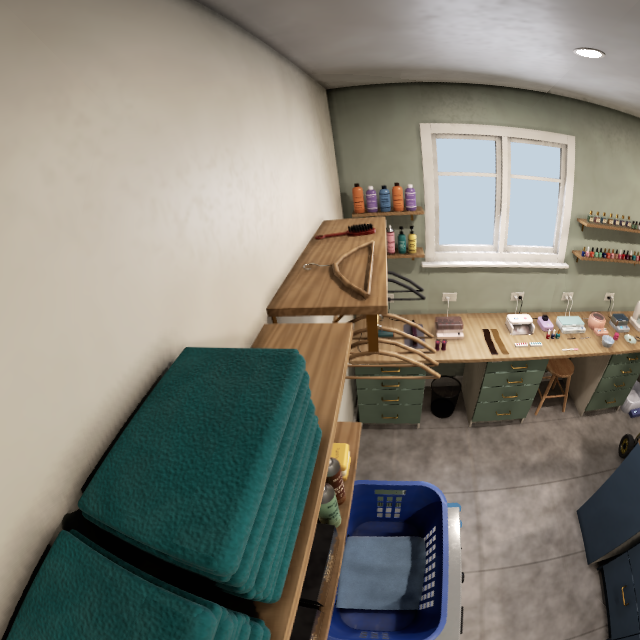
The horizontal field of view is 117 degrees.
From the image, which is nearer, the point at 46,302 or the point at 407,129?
the point at 46,302

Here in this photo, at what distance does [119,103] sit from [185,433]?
413mm

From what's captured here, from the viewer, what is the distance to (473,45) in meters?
0.732

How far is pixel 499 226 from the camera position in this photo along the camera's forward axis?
6.271 feet

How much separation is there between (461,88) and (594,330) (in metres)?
2.029

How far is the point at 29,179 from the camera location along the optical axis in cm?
18.5

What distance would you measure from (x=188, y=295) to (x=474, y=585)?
2150 millimetres

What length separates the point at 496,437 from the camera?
7.072 ft

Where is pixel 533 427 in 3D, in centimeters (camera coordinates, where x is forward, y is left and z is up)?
(212.9, -181.5, -91.4)

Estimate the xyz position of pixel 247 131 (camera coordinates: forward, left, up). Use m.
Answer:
(0.649, 0.175, 0.455)

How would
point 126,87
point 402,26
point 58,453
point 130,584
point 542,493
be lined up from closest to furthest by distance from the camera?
point 130,584, point 58,453, point 126,87, point 402,26, point 542,493

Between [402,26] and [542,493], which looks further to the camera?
[542,493]

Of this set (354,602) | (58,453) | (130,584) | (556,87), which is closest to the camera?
(130,584)

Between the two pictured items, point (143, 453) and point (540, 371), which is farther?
point (540, 371)

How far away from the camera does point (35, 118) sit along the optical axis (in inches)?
6.72

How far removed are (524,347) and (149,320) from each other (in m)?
2.230

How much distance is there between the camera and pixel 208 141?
49.6 cm

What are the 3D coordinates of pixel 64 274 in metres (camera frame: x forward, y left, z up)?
(0.245, 0.262, 0.047)

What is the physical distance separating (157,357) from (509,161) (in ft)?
7.400

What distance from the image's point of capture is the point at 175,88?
1.238ft

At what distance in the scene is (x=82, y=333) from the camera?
27.0 cm

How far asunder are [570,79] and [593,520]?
256.8 centimetres

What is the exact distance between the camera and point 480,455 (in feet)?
6.750
